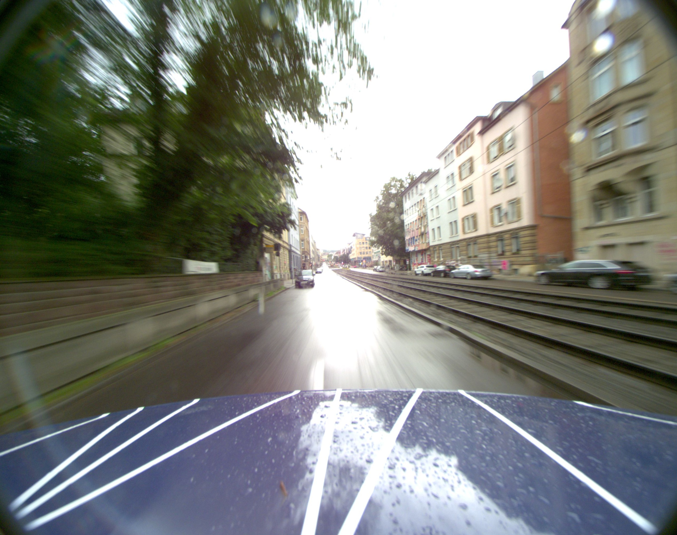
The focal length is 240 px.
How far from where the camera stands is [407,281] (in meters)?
17.3

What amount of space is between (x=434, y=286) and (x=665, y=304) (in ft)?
26.2

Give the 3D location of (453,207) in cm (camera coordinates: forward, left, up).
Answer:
(3139, -1503, 826)

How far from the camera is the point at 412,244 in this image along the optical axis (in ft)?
166

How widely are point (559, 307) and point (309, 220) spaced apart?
7636 cm

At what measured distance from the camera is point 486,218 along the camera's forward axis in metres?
25.3

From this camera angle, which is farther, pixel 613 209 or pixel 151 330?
pixel 613 209

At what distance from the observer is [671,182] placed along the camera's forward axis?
11.8 m

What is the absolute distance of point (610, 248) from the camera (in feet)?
48.6

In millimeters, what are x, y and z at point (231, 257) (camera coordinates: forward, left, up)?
(16928, 7700, 908)

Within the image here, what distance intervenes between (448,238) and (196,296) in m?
32.1

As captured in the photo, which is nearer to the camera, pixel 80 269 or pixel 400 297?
pixel 80 269

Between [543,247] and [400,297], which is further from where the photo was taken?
[543,247]

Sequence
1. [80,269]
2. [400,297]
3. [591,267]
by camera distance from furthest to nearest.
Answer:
1. [591,267]
2. [400,297]
3. [80,269]

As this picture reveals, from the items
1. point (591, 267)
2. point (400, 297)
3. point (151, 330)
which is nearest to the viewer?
point (151, 330)

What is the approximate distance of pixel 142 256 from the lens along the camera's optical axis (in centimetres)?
745

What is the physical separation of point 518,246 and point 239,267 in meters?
24.5

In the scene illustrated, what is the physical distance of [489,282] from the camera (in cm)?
1355

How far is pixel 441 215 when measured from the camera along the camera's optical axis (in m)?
35.2

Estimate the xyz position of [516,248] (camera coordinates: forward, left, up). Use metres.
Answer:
(22.22, -16.54, 2.06)

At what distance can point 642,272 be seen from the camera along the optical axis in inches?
425

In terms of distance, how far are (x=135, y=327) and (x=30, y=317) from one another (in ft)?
6.45

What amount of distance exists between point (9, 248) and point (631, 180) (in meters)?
24.3
